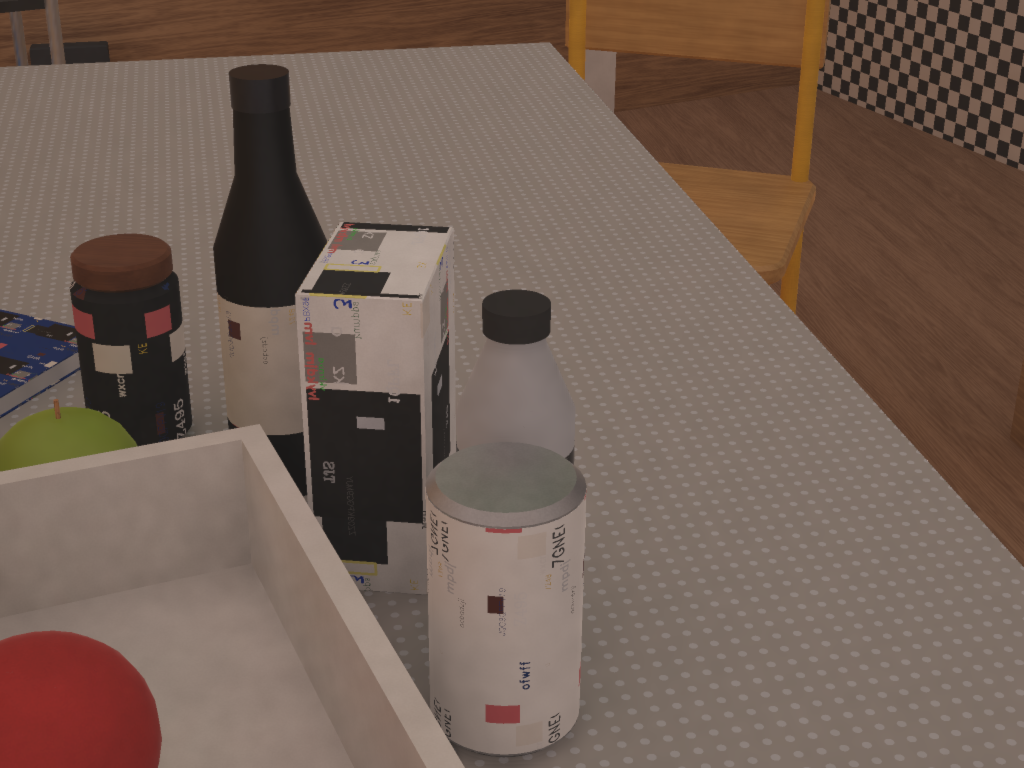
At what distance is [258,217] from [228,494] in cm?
14.2

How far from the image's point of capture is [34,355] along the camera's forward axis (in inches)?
38.73

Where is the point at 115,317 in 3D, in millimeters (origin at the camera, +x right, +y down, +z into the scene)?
(-218, -37, 852)

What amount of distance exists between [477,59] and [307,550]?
1.11 metres

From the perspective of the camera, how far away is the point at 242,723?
0.68m

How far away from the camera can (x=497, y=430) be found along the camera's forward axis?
673mm

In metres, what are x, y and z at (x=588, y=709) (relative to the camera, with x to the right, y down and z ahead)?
(0.034, 0.145, 0.692)

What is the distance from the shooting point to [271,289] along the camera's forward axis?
0.80 meters

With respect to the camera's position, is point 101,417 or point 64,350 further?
point 64,350

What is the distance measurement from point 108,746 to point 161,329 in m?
0.38

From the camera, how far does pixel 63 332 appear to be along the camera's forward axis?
1015mm

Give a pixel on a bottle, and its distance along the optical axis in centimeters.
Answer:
[264,265], 79.2 centimeters

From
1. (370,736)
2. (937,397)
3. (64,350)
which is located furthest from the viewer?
(937,397)

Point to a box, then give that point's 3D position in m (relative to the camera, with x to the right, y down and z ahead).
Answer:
(378, 393), at (-0.062, 0.004, 0.723)

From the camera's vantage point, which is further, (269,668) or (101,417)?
(101,417)

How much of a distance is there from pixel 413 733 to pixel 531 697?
3.76 inches

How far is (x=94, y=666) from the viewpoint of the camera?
542mm

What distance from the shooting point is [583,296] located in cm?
110.8

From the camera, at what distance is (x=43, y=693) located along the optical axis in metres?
0.53
